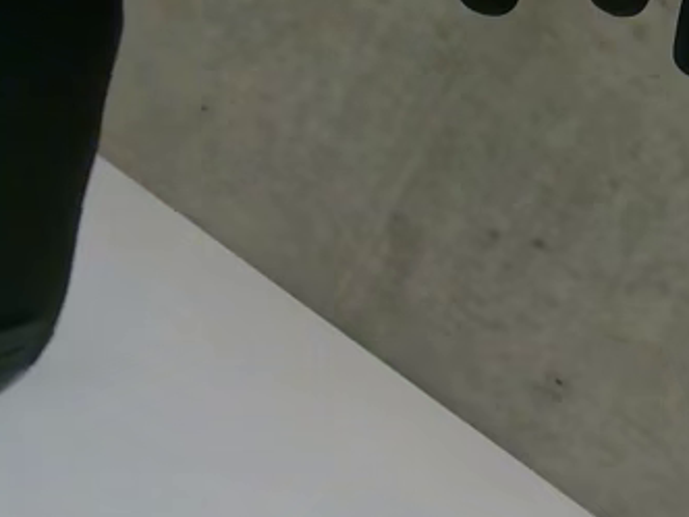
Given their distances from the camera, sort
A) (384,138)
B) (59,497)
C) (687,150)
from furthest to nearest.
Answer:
(384,138) → (687,150) → (59,497)

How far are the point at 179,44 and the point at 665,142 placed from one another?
468mm

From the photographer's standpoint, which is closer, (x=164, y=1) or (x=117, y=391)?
(x=117, y=391)

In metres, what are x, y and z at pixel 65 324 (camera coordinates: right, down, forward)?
(-0.173, 0.042, 0.538)

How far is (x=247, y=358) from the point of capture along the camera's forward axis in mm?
618

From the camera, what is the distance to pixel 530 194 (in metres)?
0.68

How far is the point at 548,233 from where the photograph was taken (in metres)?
0.67

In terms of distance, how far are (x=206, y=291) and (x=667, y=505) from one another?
1.374ft

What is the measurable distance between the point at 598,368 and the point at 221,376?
306 mm

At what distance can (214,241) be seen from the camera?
2.662ft

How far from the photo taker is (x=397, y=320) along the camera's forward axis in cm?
73.8

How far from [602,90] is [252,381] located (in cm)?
35.5

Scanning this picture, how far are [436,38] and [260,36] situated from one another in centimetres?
17.4

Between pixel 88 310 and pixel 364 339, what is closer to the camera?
pixel 88 310

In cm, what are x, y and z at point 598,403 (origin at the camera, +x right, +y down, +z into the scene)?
(21.2, 12.1, 65.9)

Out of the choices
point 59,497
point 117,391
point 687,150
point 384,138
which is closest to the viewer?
point 59,497

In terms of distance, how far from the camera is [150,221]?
77.2 centimetres

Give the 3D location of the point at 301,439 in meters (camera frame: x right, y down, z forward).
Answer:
(-0.027, 0.119, 0.545)

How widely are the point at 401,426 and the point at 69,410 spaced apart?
0.879ft

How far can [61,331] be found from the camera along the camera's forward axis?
0.53 meters

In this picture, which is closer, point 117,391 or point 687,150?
point 117,391

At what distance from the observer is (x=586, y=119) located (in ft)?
2.14

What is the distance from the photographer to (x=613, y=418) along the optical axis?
0.65 metres
